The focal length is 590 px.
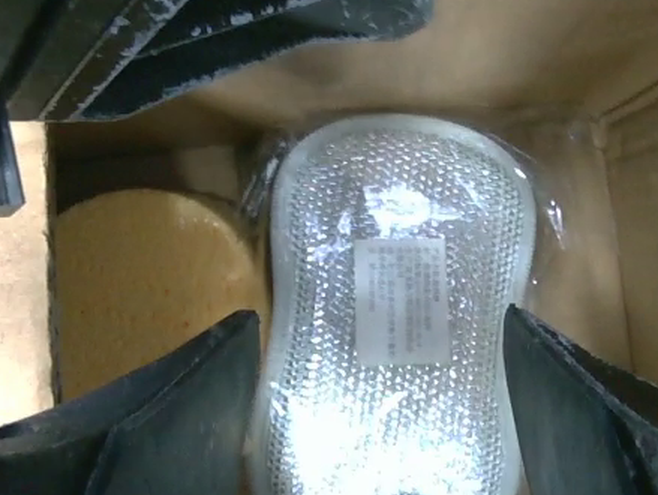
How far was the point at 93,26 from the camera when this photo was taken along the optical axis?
0.059 meters

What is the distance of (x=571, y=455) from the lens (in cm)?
6.2

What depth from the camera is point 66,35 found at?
0.060m

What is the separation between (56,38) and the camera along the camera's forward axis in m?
0.060

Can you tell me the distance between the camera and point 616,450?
0.050m

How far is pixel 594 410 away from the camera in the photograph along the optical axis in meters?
0.067

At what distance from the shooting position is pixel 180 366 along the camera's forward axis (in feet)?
0.296

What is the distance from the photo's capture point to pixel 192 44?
0.091 metres

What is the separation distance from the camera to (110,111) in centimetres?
8.9
